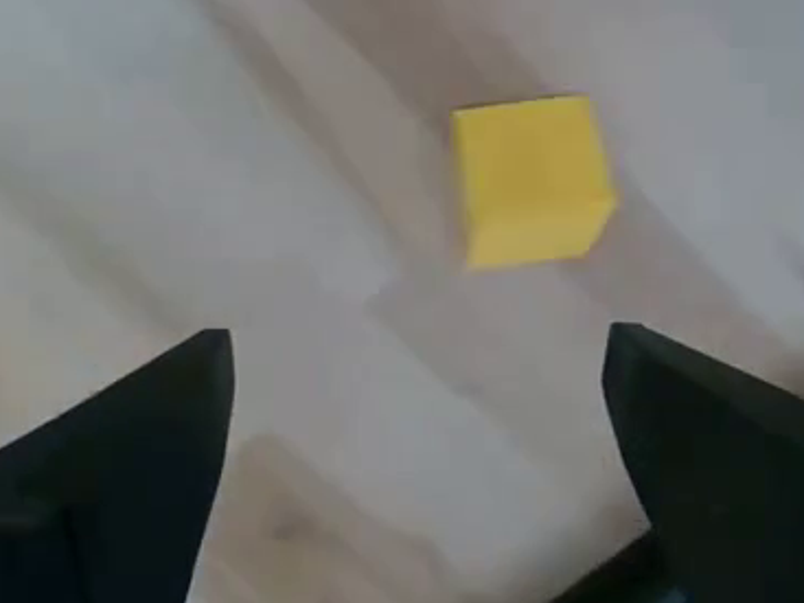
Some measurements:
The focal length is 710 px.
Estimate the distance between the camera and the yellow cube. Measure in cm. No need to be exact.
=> 17 cm
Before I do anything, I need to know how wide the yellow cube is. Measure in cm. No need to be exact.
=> 4 cm
